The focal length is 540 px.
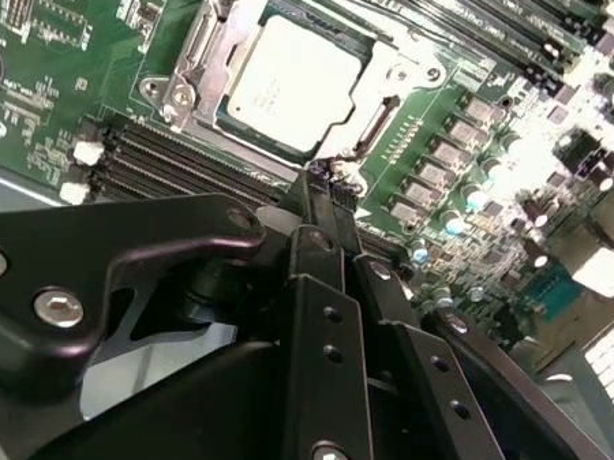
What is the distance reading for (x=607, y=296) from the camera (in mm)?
237

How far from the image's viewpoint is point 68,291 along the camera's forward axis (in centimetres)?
7.3

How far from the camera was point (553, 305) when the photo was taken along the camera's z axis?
26.1cm

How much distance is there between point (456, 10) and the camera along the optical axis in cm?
19.6

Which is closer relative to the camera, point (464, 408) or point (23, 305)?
point (23, 305)

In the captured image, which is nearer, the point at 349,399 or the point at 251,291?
the point at 349,399

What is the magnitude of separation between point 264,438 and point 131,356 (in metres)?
0.130

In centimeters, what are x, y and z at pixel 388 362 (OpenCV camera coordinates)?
(1.5, 2.4, 10.0)

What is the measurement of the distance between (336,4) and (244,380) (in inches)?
6.09

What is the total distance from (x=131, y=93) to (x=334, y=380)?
17.0 cm

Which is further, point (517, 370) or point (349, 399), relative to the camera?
point (517, 370)

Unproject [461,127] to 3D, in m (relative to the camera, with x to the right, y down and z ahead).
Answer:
(0.061, -0.040, 0.215)

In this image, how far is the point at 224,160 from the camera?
0.228 metres

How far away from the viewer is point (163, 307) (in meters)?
0.105

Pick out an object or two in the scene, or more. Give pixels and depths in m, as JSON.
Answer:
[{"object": "cpu cover", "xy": [214, 47], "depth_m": 0.196}]

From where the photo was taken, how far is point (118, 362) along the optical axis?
182 millimetres

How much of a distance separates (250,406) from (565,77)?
0.571 feet

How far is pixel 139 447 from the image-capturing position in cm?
6.2
